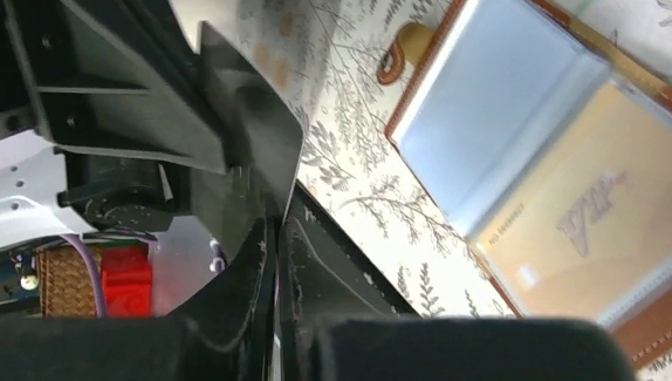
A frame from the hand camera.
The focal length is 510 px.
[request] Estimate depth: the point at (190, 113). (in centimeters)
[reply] 14.8 cm.
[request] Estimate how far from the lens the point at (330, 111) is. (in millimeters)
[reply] It's about 343 mm away.
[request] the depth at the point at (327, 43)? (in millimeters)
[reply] Approximately 342 mm.
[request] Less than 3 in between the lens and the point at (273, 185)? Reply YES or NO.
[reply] NO.
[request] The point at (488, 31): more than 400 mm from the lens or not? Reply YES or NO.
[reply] NO.
